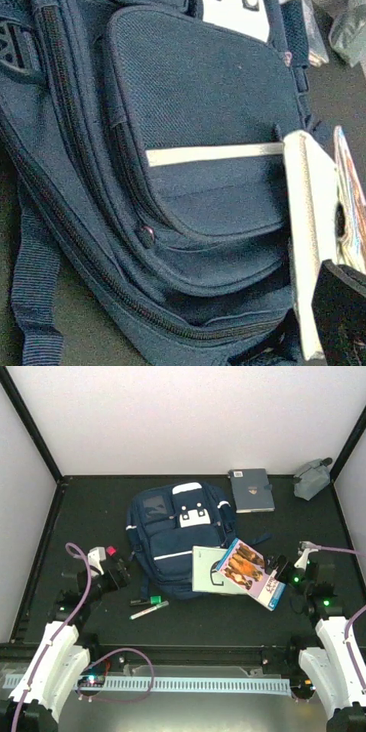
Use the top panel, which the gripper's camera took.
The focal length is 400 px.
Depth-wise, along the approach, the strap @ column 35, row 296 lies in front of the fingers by 8 cm.
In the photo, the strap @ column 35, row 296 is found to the left of the gripper.
